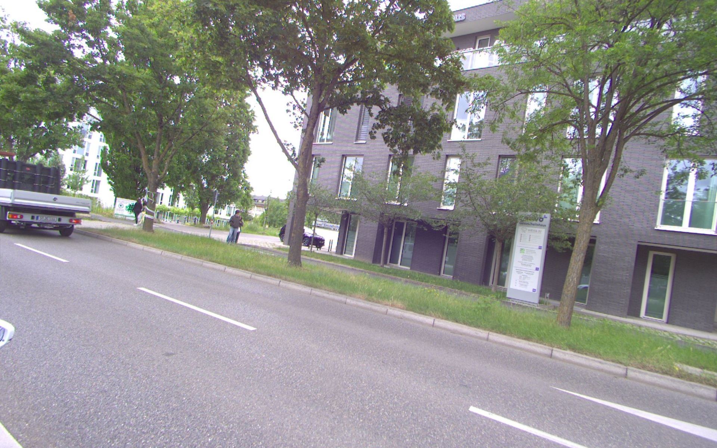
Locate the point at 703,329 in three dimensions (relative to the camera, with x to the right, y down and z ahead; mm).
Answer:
(12923, 3470, 13867)

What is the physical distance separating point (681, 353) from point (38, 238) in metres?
16.6

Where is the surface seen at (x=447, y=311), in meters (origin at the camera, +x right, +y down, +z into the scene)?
(1.78, 1.51, 7.48)

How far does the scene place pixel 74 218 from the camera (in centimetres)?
1228

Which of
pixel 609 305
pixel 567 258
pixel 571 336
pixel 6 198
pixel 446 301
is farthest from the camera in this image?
pixel 567 258

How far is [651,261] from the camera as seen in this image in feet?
49.8

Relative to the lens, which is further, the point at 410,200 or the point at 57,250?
the point at 410,200

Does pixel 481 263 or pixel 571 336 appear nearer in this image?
pixel 571 336

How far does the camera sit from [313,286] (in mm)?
8694

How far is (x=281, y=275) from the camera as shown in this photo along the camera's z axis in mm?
9379

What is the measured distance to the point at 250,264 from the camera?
10888mm

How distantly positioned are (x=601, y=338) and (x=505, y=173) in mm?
12219

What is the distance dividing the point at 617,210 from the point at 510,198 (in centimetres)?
462

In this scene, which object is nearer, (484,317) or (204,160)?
(484,317)

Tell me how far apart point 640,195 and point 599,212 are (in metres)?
8.86

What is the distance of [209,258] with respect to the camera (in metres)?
11.0

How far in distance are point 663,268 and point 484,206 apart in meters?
10.5

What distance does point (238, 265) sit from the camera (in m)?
10.4

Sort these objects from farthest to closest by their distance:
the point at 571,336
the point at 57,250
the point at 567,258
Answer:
the point at 567,258 > the point at 57,250 > the point at 571,336

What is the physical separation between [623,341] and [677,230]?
31.1ft

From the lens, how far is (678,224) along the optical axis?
1371cm

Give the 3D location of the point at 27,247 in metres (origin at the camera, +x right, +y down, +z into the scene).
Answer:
(-8.75, 0.34, 9.70)

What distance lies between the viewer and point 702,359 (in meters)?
6.32
